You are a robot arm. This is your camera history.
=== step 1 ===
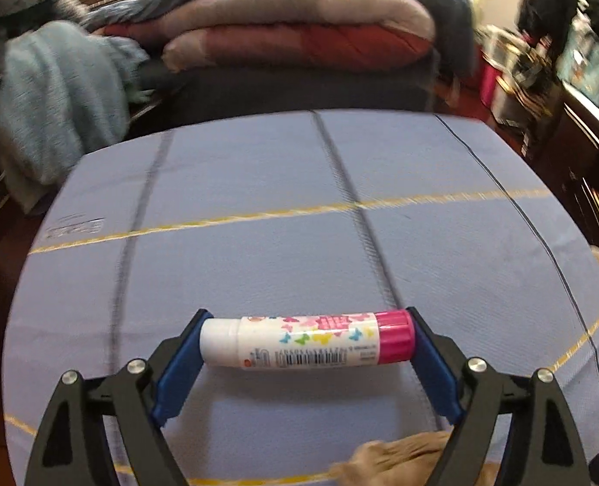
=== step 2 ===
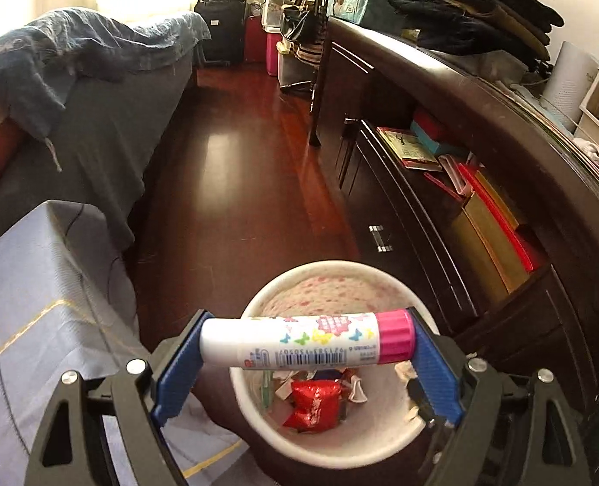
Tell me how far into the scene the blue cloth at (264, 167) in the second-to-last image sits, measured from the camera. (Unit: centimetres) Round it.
I'd estimate 21 centimeters.
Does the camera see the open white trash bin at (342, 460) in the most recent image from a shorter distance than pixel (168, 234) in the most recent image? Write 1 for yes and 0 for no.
1
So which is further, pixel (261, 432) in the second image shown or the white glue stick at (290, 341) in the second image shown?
That's pixel (261, 432) in the second image shown.
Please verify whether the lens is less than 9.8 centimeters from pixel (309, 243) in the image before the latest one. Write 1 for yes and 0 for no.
0
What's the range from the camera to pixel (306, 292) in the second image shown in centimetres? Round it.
Estimated at 32 centimeters.
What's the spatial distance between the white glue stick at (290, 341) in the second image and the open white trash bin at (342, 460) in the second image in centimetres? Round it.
It's about 17 centimeters.
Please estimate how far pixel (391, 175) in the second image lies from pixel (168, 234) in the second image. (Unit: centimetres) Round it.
Around 70 centimeters.
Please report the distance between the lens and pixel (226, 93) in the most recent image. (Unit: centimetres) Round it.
It's roughly 155 centimeters from the lens.
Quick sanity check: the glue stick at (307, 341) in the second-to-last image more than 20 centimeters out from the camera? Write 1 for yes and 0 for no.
0
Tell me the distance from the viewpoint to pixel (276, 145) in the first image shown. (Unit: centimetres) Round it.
Roughly 23 centimeters.
